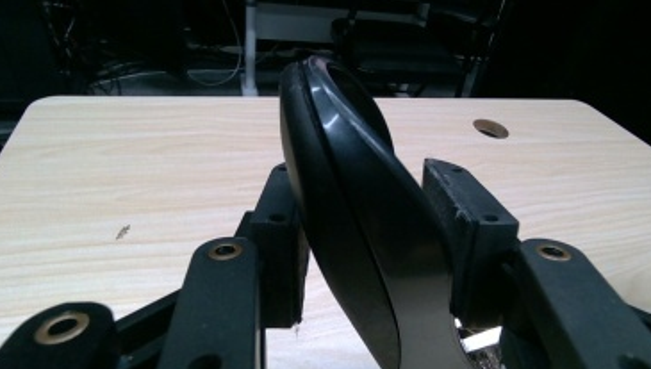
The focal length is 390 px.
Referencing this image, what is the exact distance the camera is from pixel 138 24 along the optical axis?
5.047 ft

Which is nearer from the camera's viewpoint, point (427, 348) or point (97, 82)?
point (427, 348)

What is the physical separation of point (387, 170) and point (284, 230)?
0.078 feet

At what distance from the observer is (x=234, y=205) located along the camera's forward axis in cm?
34.0

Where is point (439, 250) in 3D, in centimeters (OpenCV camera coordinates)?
(2.3, 1.3, 7.5)

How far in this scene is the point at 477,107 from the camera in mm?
564

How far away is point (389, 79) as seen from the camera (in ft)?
4.06

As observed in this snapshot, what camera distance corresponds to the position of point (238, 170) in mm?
378

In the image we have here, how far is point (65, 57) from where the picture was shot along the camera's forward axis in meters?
1.48

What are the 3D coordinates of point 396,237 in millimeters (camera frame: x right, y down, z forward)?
(14, 10, 73)

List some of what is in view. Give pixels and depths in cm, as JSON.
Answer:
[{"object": "lid", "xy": [355, 237], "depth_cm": 7.4}]

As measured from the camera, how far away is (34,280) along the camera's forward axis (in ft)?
0.86

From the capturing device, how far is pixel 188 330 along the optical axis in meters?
0.06

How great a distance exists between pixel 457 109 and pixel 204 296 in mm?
547

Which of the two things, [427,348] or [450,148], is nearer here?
[427,348]

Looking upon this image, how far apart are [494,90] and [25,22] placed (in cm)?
169.2

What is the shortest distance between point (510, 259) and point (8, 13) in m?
1.52

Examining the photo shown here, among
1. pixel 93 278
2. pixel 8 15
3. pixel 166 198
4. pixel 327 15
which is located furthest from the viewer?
pixel 327 15
